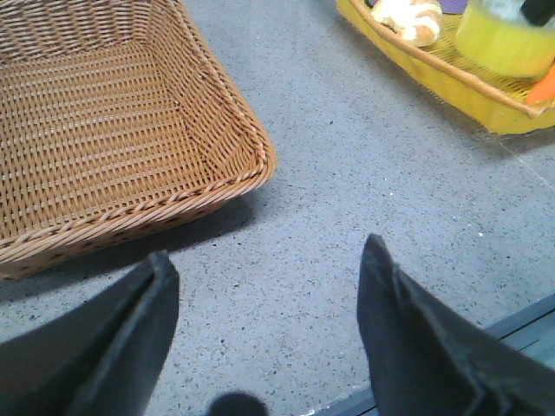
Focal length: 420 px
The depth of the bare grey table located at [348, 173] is 399 mm.
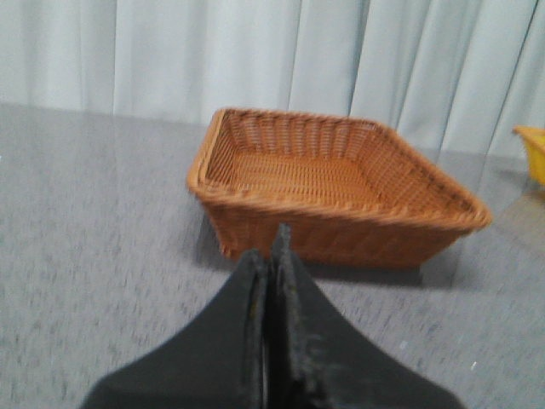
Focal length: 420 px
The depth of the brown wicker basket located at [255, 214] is 299 mm.
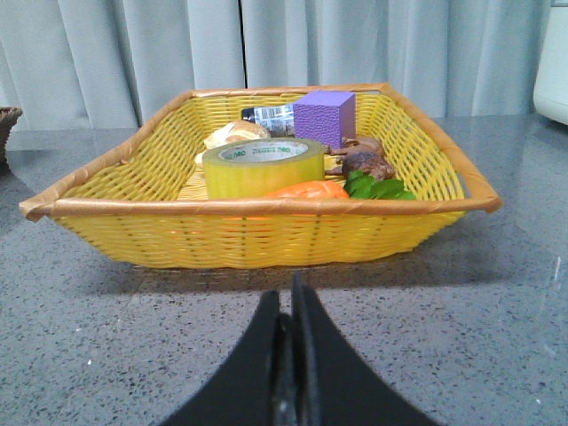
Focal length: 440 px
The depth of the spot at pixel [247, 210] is 258 mm.
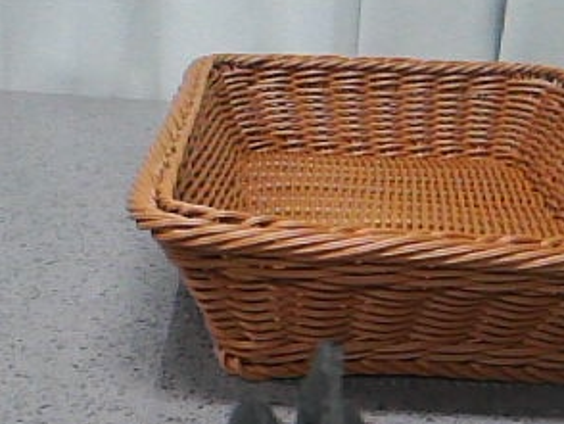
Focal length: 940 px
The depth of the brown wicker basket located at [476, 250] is 286 mm.
